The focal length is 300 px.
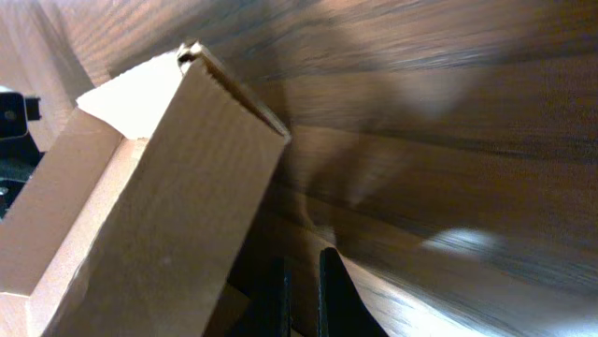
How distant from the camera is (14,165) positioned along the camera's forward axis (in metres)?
0.257

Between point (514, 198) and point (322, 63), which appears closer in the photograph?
point (514, 198)

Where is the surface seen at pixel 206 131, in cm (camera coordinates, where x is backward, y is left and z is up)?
(-7.4, 2.2, 0.9)

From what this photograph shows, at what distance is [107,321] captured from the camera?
0.207ft

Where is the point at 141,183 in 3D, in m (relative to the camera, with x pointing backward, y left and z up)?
(-0.065, 0.033, -0.003)

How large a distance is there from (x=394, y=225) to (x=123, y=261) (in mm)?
67

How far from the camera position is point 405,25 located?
0.063 m

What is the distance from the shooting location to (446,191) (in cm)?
6.9

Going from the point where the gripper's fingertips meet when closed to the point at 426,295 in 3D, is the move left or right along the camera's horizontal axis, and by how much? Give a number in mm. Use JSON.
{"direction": "right", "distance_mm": 36}

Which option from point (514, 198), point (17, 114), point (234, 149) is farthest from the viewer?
point (17, 114)

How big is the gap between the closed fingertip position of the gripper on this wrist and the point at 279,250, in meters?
0.039

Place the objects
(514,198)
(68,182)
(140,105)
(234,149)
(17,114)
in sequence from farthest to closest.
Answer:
1. (17,114)
2. (68,182)
3. (140,105)
4. (234,149)
5. (514,198)

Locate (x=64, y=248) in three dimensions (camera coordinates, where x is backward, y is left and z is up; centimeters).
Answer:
(-20.3, 15.7, -5.5)

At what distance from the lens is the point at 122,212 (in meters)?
0.063

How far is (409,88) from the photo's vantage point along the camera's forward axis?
0.068m

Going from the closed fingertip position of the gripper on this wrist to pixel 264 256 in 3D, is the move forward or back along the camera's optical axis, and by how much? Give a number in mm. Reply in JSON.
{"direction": "forward", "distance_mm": 49}

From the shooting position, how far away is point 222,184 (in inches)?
3.13

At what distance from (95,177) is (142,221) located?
18.8cm

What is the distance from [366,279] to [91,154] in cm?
20.9

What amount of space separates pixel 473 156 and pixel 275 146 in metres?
0.051

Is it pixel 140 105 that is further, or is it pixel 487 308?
pixel 140 105

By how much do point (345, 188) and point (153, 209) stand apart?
0.053m

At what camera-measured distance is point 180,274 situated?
0.074 metres

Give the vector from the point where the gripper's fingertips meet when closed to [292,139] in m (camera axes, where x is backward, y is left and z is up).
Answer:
(-0.007, 0.001, 0.044)

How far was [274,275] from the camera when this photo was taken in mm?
78

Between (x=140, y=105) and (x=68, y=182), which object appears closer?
(x=140, y=105)
